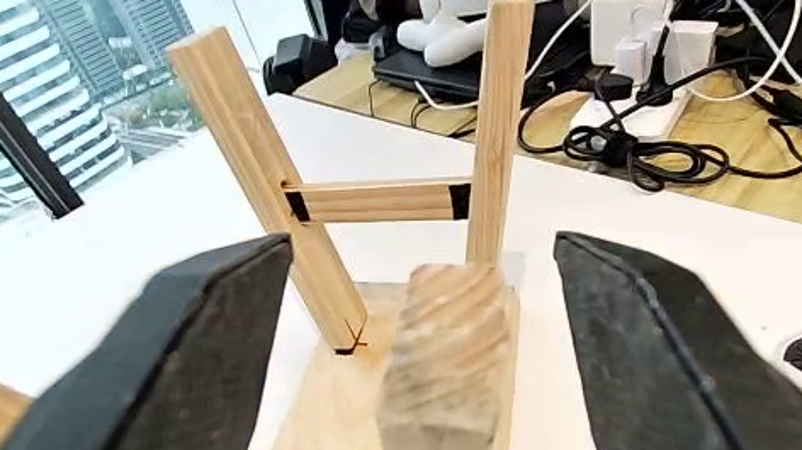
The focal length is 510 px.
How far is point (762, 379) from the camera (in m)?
0.058
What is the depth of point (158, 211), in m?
0.607
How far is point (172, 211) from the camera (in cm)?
60.1
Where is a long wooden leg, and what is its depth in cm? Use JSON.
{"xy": [231, 119], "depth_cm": 27.7}
